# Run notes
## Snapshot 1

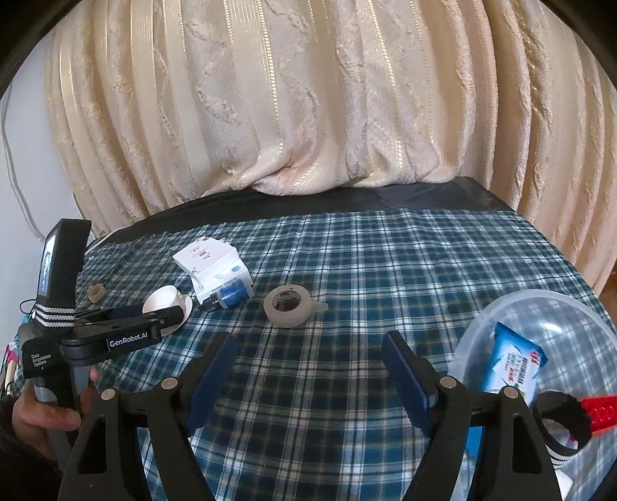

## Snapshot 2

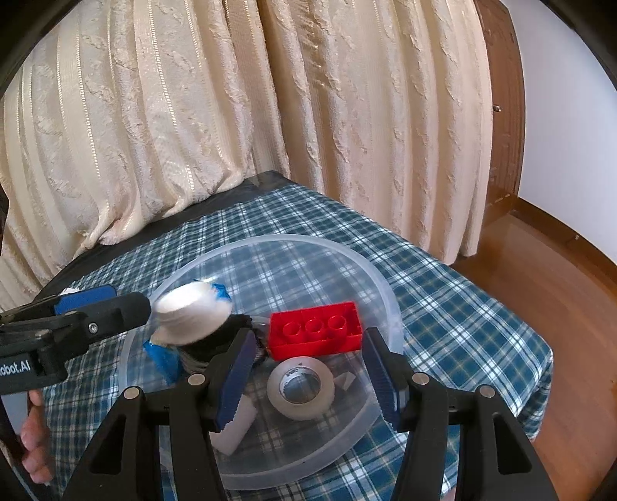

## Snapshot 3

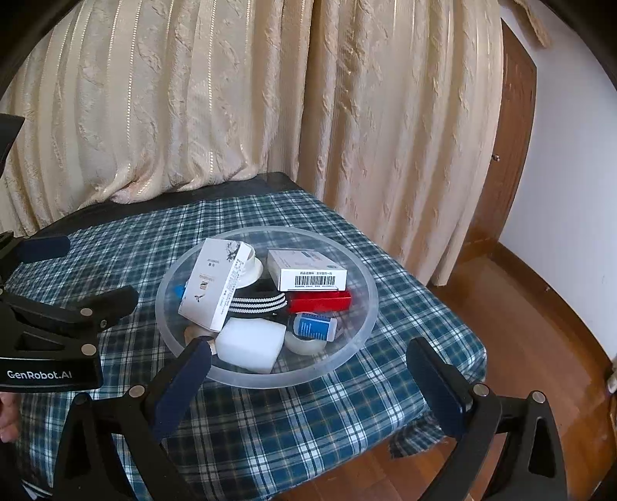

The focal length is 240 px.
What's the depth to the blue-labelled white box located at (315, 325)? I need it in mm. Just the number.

192

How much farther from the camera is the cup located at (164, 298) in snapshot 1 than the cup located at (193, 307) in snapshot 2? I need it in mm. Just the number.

58

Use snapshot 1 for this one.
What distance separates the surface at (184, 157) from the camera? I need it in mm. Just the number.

417

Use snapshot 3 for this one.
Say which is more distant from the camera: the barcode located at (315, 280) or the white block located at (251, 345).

barcode

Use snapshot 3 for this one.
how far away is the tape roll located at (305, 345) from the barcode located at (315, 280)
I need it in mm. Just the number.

61

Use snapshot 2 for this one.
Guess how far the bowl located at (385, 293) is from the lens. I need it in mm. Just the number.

153

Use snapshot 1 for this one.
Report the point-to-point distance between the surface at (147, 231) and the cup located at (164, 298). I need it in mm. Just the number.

302

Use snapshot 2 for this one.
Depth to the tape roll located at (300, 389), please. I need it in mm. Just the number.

141

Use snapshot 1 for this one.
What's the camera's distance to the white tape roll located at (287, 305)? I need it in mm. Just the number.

210

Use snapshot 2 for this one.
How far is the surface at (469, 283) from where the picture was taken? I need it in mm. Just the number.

178

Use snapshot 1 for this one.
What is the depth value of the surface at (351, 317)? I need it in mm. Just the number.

193

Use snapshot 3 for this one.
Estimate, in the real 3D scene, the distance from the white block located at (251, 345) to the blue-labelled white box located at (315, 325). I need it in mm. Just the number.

54

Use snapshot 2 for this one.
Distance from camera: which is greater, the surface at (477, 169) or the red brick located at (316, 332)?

surface at (477, 169)

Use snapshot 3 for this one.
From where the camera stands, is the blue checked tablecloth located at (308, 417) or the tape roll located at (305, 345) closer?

blue checked tablecloth

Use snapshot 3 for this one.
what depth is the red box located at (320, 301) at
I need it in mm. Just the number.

223

